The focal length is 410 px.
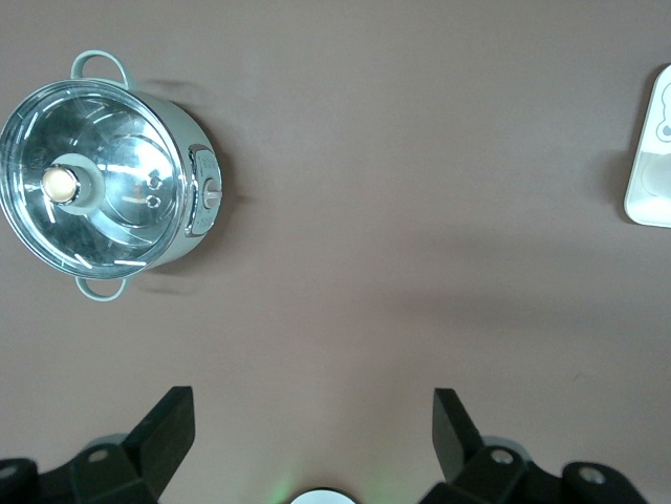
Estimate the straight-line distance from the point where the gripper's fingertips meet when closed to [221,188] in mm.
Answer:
452

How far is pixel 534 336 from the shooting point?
633 mm

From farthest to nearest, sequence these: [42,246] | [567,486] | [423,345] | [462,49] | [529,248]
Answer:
[423,345]
[529,248]
[462,49]
[42,246]
[567,486]

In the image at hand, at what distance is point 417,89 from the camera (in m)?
0.574

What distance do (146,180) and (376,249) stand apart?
0.340 m

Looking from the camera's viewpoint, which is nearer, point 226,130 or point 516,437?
point 226,130

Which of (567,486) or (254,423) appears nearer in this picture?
(567,486)

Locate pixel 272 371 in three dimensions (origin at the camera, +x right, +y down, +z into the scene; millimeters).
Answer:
(-111, 190, 673)

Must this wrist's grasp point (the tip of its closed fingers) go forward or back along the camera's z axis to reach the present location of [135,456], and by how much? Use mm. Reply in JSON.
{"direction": "back", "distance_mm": 51}

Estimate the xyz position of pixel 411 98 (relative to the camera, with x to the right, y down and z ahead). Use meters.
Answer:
(0.104, -0.225, 0.577)

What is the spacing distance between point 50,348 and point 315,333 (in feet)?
1.502

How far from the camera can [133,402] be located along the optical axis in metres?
0.701

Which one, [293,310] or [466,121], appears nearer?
[466,121]

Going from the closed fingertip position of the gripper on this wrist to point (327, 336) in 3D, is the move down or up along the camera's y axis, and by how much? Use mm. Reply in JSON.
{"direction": "down", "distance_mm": 66}

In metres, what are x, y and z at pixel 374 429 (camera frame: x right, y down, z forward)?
(0.061, 0.292, 0.682)

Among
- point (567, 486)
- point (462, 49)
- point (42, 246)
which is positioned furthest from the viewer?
point (462, 49)

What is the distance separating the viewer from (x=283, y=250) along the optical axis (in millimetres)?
632

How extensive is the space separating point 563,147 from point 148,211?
587 mm

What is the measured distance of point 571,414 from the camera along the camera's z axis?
655 mm

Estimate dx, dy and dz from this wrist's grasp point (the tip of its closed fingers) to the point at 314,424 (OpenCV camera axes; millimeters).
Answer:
(-32, 223, 523)

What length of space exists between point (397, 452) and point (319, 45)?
65.3 cm

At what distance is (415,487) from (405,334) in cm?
28.3

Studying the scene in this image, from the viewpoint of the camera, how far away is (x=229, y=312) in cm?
65.8

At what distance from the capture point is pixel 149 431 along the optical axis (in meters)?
0.118

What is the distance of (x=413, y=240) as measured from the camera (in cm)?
61.6

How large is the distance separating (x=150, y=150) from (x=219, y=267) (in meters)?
0.198

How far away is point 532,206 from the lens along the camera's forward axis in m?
0.596
